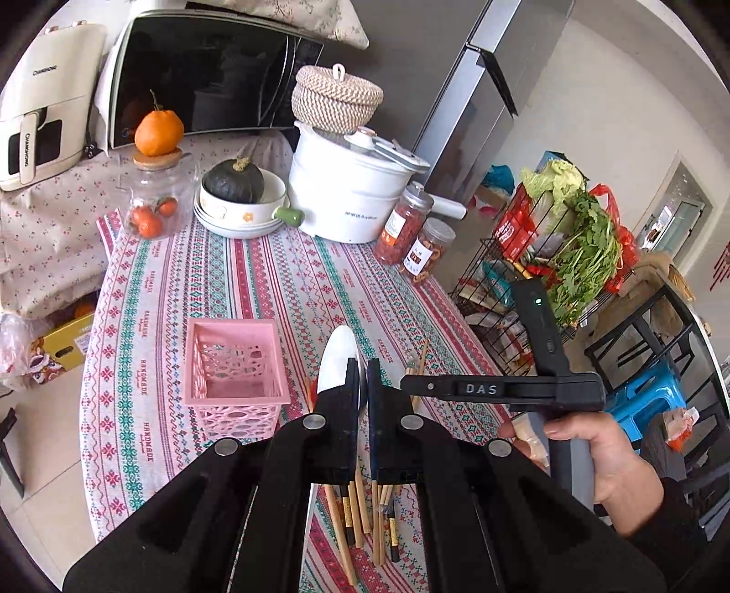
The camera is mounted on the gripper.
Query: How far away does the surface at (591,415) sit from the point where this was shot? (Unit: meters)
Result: Around 0.13 m
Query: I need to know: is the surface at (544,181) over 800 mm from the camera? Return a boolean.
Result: False
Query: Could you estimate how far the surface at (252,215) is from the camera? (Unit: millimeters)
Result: Around 391 mm
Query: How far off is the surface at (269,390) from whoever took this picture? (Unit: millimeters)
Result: Around 242 mm
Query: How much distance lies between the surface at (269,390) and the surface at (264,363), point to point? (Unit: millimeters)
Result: Around 28 mm
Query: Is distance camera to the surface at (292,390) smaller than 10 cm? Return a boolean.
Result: False
